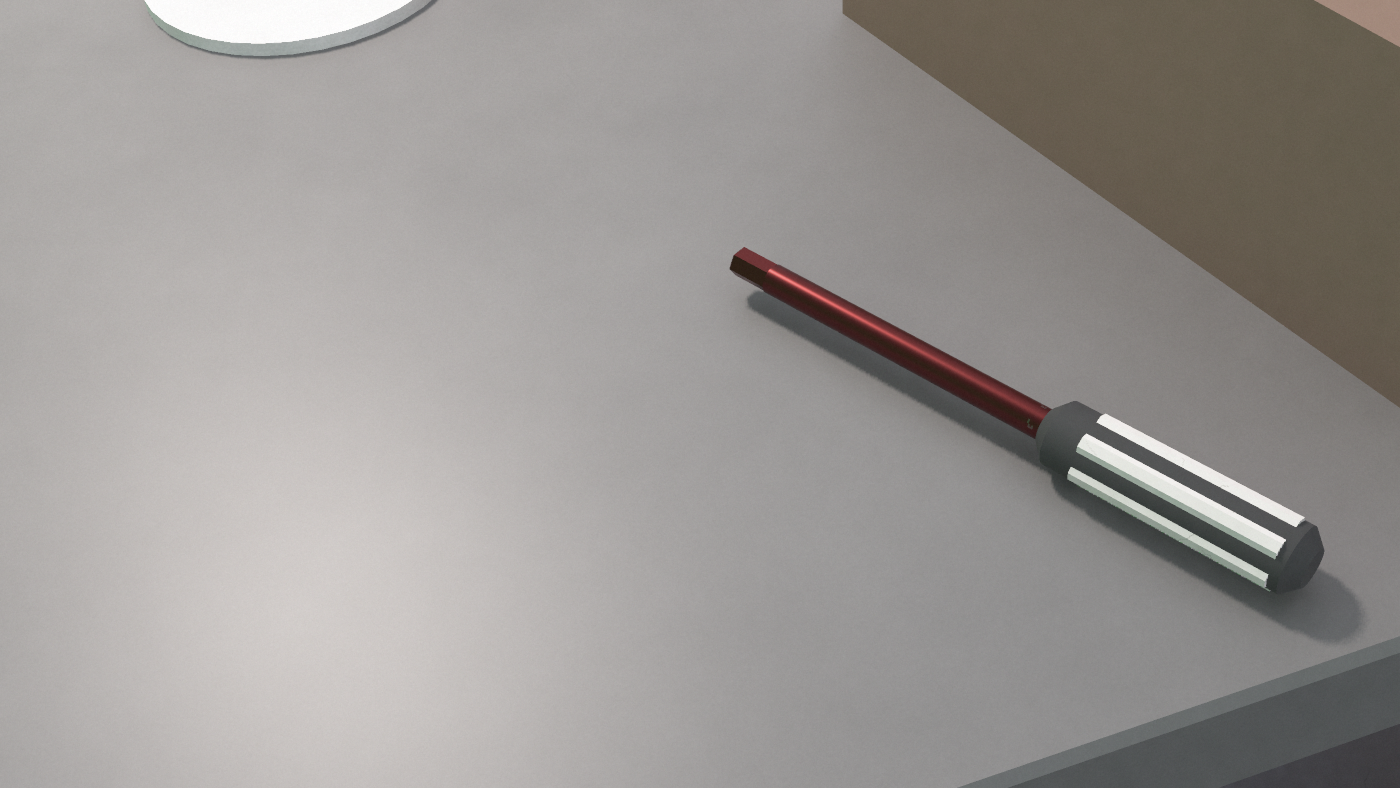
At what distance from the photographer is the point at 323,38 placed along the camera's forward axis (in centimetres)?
46.1

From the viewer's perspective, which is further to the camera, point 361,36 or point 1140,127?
point 361,36

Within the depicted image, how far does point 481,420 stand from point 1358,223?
0.591ft

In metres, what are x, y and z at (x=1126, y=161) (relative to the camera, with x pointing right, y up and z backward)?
(0.096, 0.052, -0.384)

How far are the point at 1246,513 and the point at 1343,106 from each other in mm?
80

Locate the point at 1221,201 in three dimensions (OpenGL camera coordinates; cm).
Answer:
(11.1, 4.1, -36.3)

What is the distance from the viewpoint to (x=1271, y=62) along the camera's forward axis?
0.333 m

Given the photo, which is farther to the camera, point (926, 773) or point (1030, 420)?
point (1030, 420)

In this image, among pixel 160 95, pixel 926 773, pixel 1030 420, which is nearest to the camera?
pixel 926 773

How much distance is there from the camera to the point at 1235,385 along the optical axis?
1.156 ft

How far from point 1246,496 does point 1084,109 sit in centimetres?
11.4

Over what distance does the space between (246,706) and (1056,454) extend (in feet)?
0.521

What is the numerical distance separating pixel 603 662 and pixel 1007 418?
0.094m

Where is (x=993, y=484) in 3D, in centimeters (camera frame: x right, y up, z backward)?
(5.8, -1.8, -33.8)

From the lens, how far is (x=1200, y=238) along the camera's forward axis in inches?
14.74

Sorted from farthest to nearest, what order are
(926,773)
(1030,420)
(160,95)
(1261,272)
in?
(160,95) → (1261,272) → (1030,420) → (926,773)

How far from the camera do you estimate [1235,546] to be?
12.19 inches

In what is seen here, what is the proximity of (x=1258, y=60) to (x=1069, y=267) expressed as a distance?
0.065 meters

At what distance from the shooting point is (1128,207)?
39.1 centimetres

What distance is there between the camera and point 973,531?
1.082 ft

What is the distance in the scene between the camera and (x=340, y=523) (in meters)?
0.342

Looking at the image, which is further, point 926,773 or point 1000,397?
point 1000,397

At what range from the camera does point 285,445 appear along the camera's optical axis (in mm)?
358
